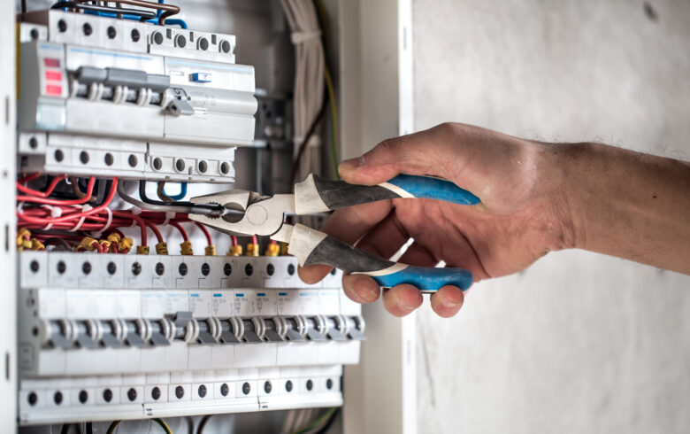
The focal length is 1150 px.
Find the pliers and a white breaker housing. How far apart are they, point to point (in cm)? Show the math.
Pliers: at (325, 245), depth ≈ 67.3 cm
White breaker housing: at (177, 336), depth ≈ 63.5 cm
Gap across the image ≈ 9.4 cm
Depth gap = 67.3 - 63.5 = 3.8 cm
Total distance = sqrt(gap across the image^2 + depth gap^2) = sqrt(9.4^2 + 3.8^2) = 10.1 cm
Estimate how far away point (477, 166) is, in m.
0.663
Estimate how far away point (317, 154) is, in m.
0.795
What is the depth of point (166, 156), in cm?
64.5
